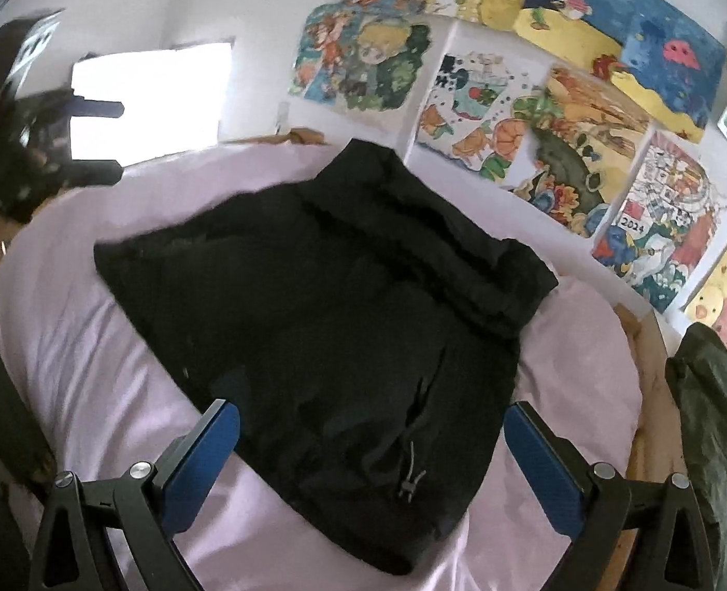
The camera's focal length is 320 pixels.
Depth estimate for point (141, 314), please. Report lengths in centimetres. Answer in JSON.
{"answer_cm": 25.3}

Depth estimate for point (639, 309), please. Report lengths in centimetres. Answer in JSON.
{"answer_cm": 56.5}

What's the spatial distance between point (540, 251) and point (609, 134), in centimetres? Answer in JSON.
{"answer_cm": 35.5}

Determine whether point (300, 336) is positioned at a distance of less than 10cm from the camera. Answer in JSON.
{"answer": false}

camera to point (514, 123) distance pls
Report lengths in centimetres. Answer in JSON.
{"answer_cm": 61.0}

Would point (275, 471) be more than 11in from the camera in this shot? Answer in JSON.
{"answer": false}

